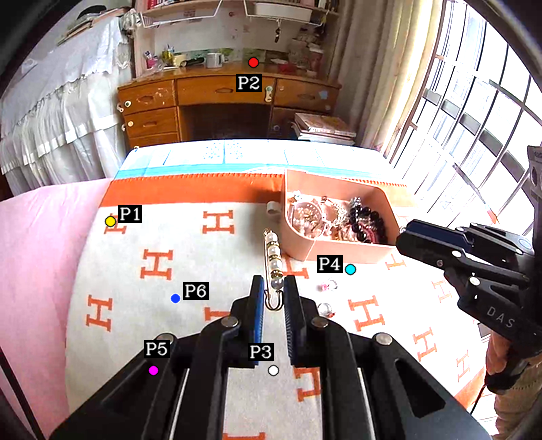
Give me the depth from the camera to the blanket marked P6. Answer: 21.8 centimeters.
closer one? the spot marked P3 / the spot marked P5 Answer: The spot marked P5.
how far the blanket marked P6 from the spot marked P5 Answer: 18.6 centimeters.
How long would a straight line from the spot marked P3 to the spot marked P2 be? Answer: 153.9 centimeters.
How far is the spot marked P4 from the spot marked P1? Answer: 37.8 centimeters.
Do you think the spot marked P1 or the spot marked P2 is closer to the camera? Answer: The spot marked P1.
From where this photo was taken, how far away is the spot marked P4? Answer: 26.8 centimeters.
